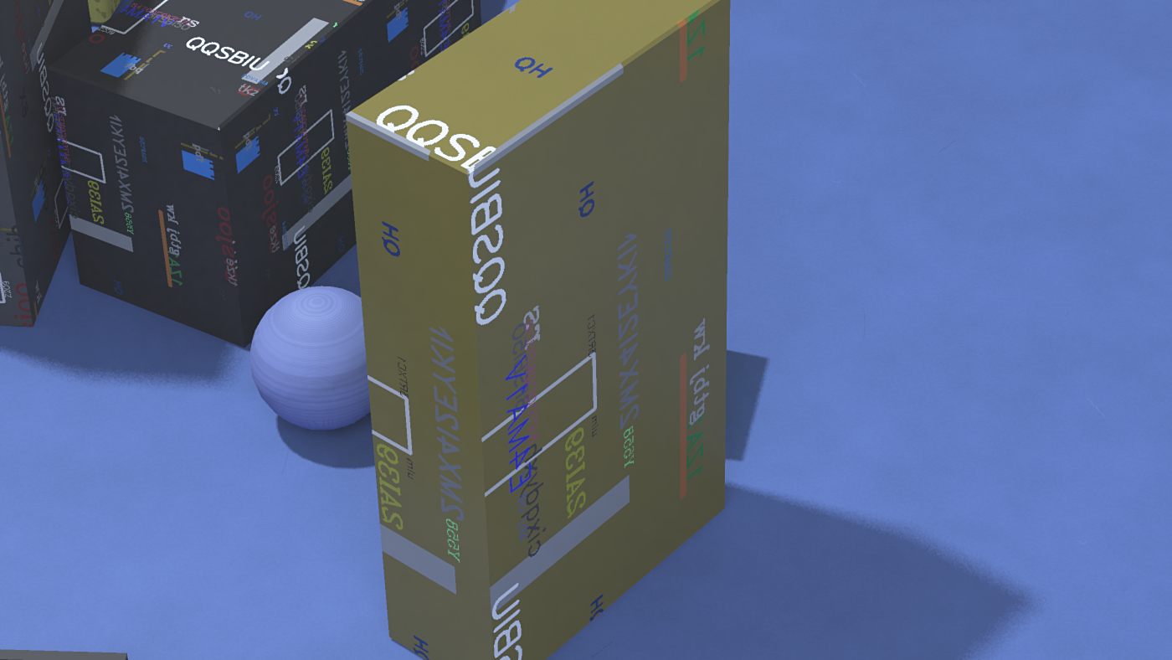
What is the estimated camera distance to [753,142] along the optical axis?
3.200 ft

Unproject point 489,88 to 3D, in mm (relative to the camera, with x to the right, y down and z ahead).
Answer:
(-22, -55, 709)

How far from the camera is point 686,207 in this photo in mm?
763

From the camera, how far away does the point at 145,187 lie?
88.3cm

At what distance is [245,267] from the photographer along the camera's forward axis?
0.887m

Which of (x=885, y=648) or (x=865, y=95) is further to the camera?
(x=865, y=95)

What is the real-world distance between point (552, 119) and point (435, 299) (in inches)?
2.00

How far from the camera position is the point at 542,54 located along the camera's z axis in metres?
0.719

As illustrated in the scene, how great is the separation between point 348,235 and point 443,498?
19.2 cm

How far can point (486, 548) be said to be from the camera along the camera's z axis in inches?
29.74

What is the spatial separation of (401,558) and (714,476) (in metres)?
0.095

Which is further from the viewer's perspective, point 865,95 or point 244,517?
point 865,95

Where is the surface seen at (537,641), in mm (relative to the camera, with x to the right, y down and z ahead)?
(-12, 79, 793)

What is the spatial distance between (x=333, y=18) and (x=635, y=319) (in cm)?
17.5

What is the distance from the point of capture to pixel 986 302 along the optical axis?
91.1 centimetres

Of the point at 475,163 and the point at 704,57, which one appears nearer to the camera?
the point at 475,163

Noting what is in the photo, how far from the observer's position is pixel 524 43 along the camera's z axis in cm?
72.3
